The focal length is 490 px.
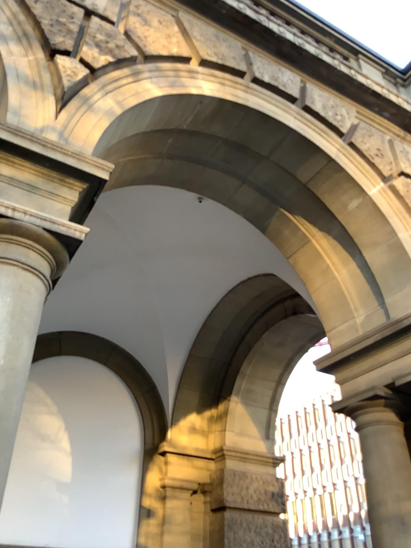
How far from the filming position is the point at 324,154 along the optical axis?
3.88 metres

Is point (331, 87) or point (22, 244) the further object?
point (331, 87)

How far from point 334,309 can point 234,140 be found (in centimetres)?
169

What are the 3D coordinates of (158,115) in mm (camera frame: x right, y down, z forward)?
(-322, -1089, 3325)

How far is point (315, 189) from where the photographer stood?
4.10 meters

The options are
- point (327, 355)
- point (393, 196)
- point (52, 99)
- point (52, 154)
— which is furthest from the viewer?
point (327, 355)

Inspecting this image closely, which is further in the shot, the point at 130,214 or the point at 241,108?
the point at 130,214

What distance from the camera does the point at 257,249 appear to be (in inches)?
193

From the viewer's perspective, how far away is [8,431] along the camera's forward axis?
1711mm

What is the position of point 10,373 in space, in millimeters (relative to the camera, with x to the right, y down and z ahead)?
(-711, 365, 1792)

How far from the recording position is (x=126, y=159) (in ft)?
11.7

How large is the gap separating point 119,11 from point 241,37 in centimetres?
115

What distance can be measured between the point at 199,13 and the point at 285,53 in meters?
0.79

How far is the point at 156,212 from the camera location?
4.78 meters

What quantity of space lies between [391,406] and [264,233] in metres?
1.88

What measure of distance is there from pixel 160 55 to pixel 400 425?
3.11m

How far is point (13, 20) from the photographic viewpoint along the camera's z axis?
108 inches

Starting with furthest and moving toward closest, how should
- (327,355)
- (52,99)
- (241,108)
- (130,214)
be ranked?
(130,214) → (327,355) → (241,108) → (52,99)

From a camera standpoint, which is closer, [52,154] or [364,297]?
[52,154]

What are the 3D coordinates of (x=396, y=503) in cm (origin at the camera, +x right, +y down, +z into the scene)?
(130, 156, 339)

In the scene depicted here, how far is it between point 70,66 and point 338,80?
8.36 ft

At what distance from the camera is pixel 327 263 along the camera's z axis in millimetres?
4332

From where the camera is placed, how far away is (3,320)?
186 centimetres
